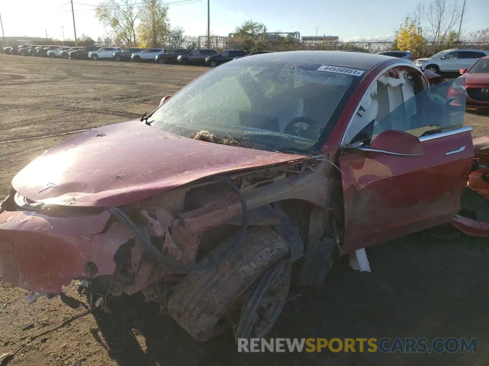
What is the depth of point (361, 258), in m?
3.03
